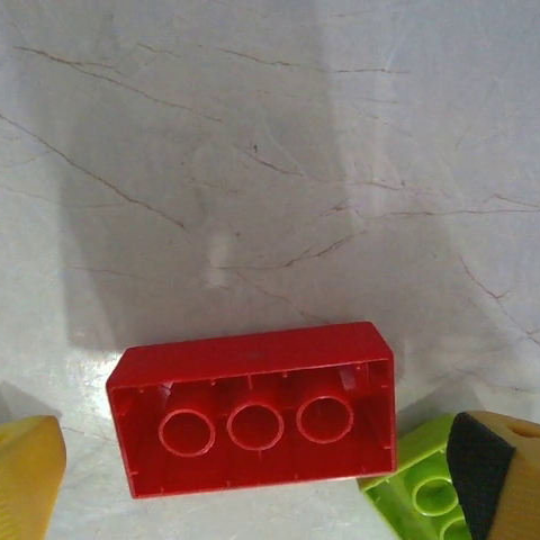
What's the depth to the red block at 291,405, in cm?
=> 10.5 centimeters.
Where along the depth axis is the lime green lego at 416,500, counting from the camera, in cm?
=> 11.8 centimeters.
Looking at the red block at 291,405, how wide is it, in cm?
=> 3.6 centimeters.
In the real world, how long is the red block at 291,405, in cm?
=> 6.3 centimeters.
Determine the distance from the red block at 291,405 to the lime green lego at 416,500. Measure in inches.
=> 1.9 inches.
